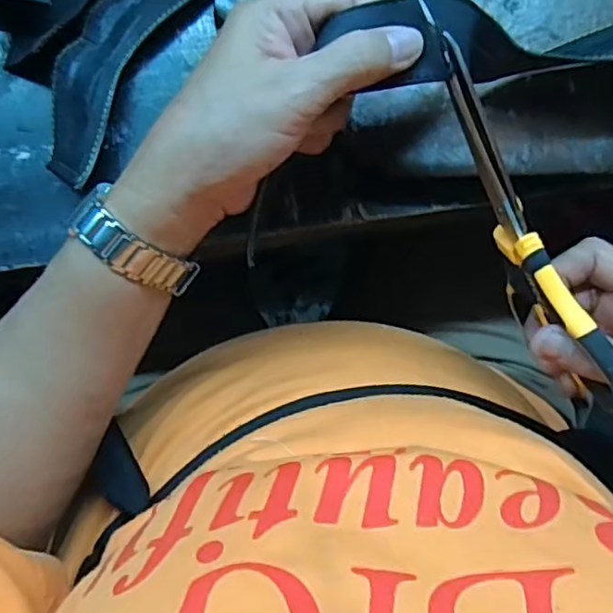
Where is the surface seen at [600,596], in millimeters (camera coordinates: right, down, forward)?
(90, 89, 198)

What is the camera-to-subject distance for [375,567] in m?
0.204

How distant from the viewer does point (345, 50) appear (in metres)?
0.231

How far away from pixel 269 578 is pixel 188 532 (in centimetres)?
3.8

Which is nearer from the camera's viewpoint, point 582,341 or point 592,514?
point 592,514

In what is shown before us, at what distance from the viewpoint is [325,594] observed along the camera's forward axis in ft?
0.627

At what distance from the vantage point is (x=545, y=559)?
0.689 ft

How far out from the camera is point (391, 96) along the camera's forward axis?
1.029 ft

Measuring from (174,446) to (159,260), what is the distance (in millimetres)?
121

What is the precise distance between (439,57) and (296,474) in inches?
6.95

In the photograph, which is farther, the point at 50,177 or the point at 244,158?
the point at 50,177

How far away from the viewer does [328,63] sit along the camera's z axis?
0.756ft

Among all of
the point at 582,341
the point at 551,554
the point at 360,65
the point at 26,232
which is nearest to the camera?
the point at 551,554

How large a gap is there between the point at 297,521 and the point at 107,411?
121 millimetres

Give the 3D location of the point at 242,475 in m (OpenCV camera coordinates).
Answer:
(-0.025, 0.065, 0.241)

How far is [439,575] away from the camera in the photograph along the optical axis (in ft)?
0.673

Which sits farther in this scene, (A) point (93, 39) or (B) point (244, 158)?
(A) point (93, 39)

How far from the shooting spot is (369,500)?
0.743 feet

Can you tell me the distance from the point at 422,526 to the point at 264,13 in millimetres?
203

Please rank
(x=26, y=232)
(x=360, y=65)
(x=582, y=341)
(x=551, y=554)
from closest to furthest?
1. (x=551, y=554)
2. (x=360, y=65)
3. (x=582, y=341)
4. (x=26, y=232)

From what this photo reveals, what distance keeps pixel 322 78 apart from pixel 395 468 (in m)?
0.151

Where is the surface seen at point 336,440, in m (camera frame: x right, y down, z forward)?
(0.013, 0.060, 0.283)

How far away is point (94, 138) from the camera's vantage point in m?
0.297
